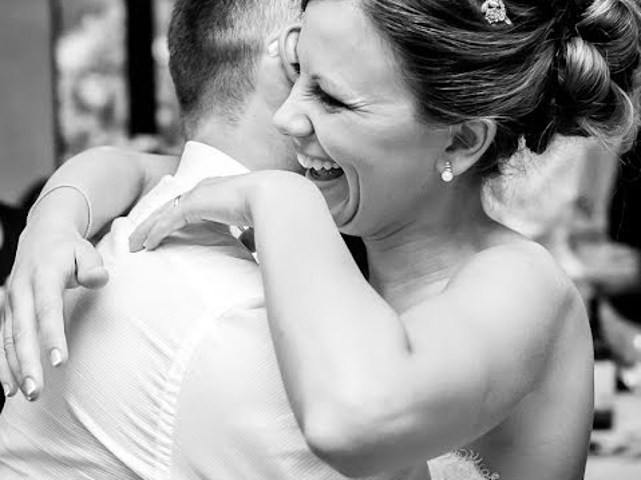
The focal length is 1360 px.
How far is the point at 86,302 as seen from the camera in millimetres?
1358

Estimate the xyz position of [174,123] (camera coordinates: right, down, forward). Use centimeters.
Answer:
(-107, -85, 992)

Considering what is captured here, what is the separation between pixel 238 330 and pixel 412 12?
37 centimetres

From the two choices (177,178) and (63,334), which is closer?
(63,334)

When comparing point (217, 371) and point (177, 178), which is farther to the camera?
point (177, 178)

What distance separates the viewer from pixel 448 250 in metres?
1.57

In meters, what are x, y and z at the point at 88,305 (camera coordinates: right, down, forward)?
(-0.23, 0.07, 1.35)

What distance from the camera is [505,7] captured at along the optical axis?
1.39 metres

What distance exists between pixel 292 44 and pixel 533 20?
0.85 feet

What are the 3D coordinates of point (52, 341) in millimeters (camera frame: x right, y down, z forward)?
(-248, 94, 1257)

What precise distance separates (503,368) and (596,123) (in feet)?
1.33

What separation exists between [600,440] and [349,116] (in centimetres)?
170

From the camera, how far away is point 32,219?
5.00 feet

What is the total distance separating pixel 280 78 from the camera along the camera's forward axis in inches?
59.8

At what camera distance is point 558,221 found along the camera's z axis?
5.49 metres

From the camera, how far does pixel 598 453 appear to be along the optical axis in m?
2.80

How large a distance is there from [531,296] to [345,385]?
31cm

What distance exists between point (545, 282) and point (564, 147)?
30cm

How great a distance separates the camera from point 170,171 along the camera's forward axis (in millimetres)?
1889

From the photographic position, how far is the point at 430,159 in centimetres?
142
